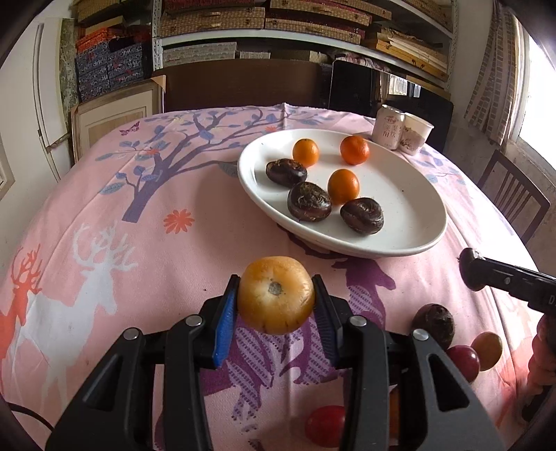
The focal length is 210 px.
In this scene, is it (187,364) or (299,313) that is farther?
(299,313)

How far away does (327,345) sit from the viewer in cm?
7.7

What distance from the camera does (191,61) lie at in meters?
0.797

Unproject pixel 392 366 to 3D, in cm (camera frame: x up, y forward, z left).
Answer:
(-5.6, 6.3, -4.7)

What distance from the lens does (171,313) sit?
133mm

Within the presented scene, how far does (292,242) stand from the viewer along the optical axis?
19.0 centimetres

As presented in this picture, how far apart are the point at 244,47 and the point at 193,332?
1.350m

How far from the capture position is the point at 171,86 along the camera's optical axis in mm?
829

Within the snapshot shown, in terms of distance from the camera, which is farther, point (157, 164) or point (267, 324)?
point (157, 164)

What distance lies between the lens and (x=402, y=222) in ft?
0.696

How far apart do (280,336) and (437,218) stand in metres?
0.208

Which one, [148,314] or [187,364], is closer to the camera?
[187,364]

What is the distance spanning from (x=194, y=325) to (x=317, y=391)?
3.64 inches

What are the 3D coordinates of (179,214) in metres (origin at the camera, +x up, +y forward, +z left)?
(0.015, 0.203, 0.098)

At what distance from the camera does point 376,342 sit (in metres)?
0.063

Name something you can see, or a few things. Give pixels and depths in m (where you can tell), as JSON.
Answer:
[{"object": "pink tablecloth", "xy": [138, 226], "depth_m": 0.188}, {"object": "yellow-orange fruit", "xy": [276, 295], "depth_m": 0.098}, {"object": "white plate", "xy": [422, 243]}]

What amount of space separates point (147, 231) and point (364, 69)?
1198mm

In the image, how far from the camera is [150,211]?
0.668ft
